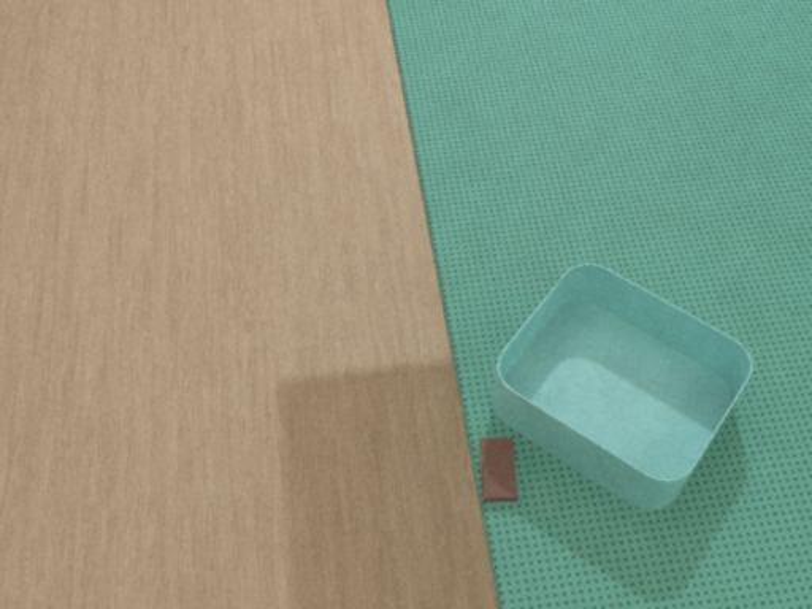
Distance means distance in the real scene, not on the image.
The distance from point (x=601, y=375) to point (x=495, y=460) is 17 cm.
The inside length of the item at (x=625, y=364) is 23 cm.
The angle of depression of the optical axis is 56°.
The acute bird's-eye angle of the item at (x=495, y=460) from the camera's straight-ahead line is 1°.
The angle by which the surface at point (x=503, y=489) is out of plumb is 88°.
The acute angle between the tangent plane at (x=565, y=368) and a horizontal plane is 0°.
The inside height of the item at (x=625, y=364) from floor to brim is 7 cm.
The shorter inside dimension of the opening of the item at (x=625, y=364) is 20 cm.
